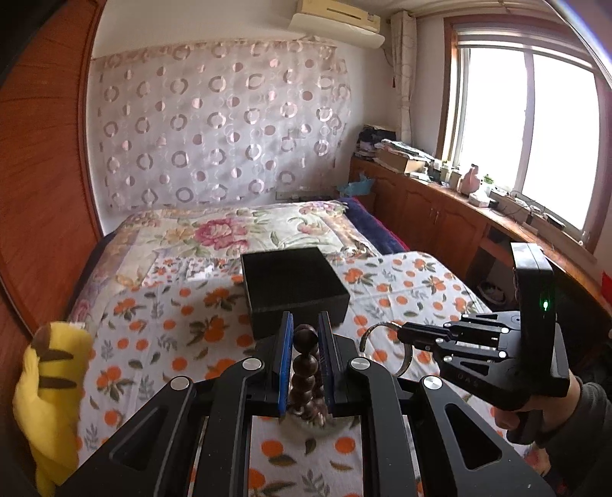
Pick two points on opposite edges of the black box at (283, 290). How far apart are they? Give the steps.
Physical size ≈ 12.8 cm
Opposite edges: (246, 297), (340, 280)
Size in the image = √((340 − 246)² + (297 − 280)²) = 96 px
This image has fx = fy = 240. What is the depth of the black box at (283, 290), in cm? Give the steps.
Depth = focal length × physical size ÷ size in the image = 240 × 12.8 ÷ 96 = 32.0 cm
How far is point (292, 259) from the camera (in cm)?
36.9
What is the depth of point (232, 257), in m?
0.927
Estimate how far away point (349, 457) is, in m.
0.169
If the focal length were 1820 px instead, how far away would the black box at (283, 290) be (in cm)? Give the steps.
Depth = focal length × physical size ÷ size in the image = 1820 × 12.8 ÷ 96 = 242.7 cm
